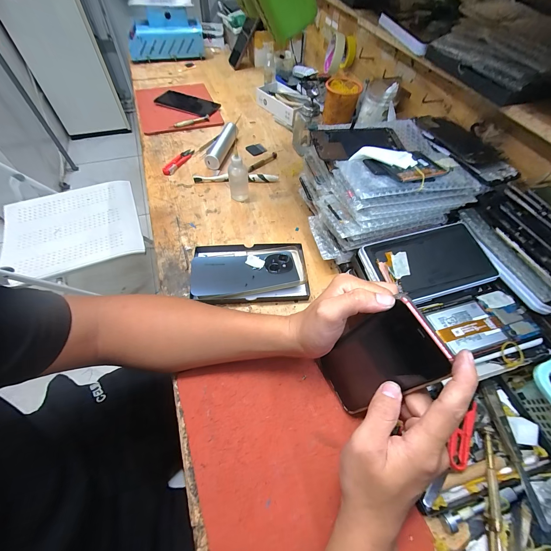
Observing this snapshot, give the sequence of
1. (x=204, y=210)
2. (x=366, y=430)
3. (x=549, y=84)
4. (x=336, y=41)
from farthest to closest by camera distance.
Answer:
(x=336, y=41) > (x=204, y=210) > (x=549, y=84) > (x=366, y=430)

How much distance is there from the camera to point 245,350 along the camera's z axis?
29.8 cm

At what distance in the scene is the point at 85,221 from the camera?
822 millimetres

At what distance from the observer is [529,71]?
1.010 feet

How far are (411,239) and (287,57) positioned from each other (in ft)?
2.534

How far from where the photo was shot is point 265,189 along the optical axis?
541 mm

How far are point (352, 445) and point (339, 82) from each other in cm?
71.6

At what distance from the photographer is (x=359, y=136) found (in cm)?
40.8

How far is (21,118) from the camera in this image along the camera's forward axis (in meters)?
1.297

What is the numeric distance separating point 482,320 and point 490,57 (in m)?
0.346

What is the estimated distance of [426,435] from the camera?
0.198 meters

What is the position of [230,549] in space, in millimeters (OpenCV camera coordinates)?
(-43, 258, 244)

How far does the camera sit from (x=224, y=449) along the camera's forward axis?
286 mm

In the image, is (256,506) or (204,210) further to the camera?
(204,210)

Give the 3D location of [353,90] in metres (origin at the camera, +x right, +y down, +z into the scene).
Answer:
(0.176, -0.419, 0.587)

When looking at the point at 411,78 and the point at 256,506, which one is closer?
the point at 256,506

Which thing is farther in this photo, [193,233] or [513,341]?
[193,233]

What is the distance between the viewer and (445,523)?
0.255 meters

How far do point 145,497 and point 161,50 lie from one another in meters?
1.123

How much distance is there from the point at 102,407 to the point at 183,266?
10.89 inches

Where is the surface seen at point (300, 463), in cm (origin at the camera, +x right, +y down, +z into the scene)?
(2.7, 20.6, 28.3)

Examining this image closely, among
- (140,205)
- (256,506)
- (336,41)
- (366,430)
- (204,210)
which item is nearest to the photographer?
(366,430)

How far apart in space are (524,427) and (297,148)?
0.615 m
